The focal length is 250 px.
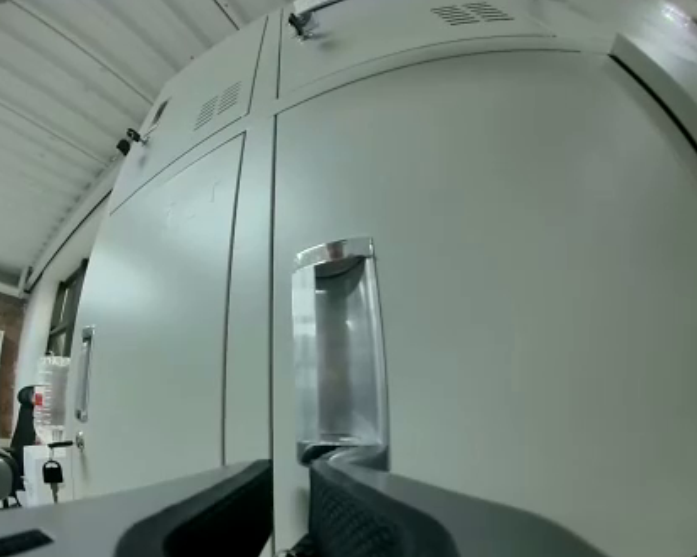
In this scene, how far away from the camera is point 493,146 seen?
0.414 feet

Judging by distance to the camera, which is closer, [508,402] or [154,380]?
[508,402]

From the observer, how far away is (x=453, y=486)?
0.074 metres

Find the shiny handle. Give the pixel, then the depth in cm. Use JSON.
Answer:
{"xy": [338, 350], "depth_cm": 10.7}

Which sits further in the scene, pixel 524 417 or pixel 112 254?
pixel 112 254

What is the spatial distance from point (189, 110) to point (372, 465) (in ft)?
1.406

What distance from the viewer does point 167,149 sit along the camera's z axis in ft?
0.853

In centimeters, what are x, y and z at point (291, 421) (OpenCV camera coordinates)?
(-2.4, 6.3, 10.0)

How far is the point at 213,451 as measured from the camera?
0.334ft

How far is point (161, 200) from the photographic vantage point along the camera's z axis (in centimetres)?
21.4

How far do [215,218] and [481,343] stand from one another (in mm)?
178

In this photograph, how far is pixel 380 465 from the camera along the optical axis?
84 millimetres

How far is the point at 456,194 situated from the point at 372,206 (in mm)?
41

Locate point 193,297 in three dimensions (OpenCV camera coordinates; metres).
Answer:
(-0.101, 0.010, 0.147)

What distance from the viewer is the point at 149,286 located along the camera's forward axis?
0.554ft

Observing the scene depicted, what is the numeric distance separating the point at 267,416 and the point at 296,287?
0.212 feet

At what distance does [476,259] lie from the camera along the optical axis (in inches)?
4.21

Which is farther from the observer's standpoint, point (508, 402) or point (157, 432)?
point (157, 432)
